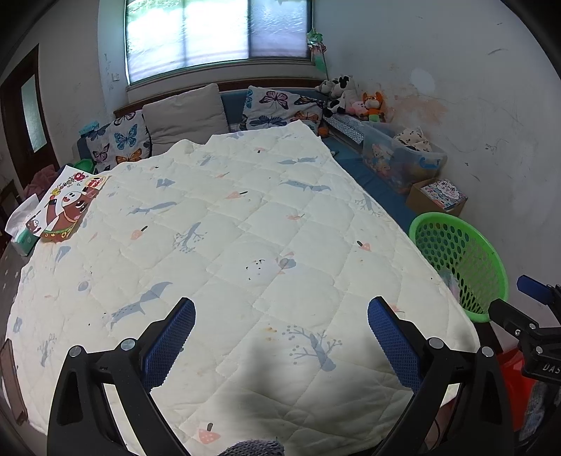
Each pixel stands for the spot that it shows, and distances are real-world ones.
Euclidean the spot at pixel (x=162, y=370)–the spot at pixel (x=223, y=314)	15 centimetres
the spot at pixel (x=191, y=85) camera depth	165 centimetres
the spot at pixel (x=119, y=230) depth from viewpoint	30 centimetres
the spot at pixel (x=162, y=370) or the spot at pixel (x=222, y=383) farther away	The spot at pixel (x=222, y=383)
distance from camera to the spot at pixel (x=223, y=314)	21 centimetres
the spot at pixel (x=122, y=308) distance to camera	20 centimetres
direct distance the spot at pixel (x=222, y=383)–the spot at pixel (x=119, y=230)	31 centimetres
